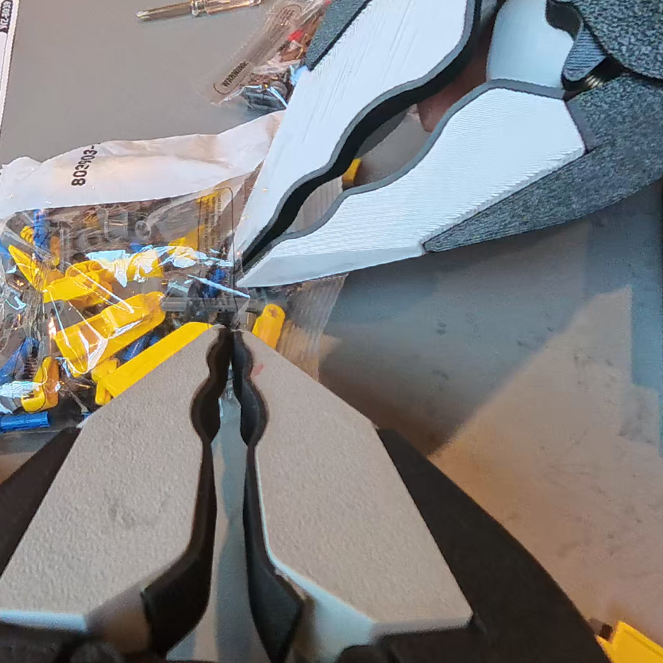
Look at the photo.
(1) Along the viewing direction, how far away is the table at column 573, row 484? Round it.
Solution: 0.17 m
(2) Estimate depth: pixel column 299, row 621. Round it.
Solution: 0.07 m
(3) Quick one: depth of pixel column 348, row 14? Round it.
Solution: 0.14 m
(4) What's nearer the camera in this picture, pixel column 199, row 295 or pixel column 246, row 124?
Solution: pixel column 199, row 295
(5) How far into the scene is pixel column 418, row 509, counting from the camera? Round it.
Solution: 0.08 m
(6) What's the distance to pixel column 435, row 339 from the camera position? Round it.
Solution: 0.19 m
